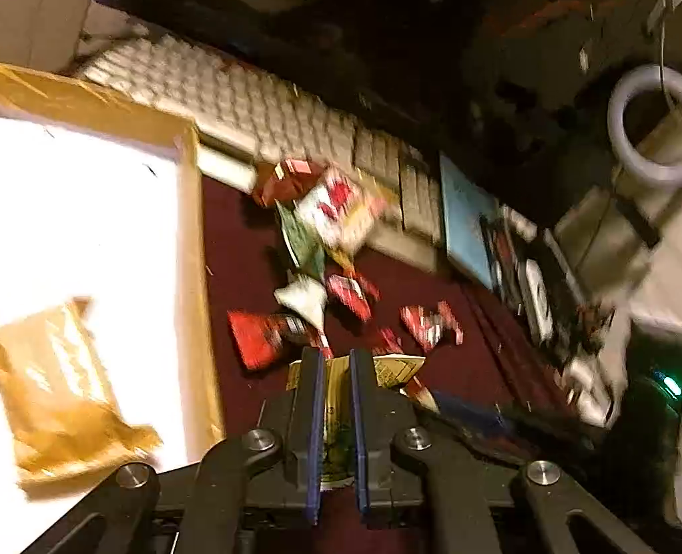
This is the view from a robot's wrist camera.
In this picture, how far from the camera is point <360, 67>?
Point <360, 67> sits about 419 millimetres away.

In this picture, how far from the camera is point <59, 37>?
Point <59, 37> sits about 1087 millimetres away.

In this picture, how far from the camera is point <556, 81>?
Point <556, 81> sits about 402 millimetres away.

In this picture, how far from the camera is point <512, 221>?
Point <512, 221> sits about 560 millimetres away.

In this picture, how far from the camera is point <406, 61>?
Point <406, 61> sits about 411 millimetres away.

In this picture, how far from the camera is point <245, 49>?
Point <245, 49> sits about 401 millimetres away.

